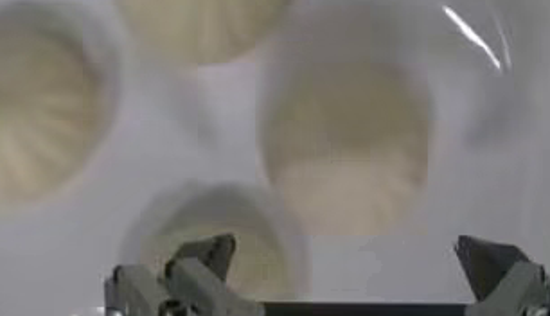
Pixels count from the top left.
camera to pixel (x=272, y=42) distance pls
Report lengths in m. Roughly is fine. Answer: It's about 0.29 m away.
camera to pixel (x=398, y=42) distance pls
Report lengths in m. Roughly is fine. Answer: It's about 0.29 m away.
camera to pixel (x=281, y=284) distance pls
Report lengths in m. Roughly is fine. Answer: It's about 0.27 m away.
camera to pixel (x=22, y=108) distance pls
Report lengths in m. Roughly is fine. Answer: It's about 0.24 m away.
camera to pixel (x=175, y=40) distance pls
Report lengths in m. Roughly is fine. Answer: It's about 0.27 m away.
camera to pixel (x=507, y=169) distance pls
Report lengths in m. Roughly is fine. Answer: It's about 0.29 m away.
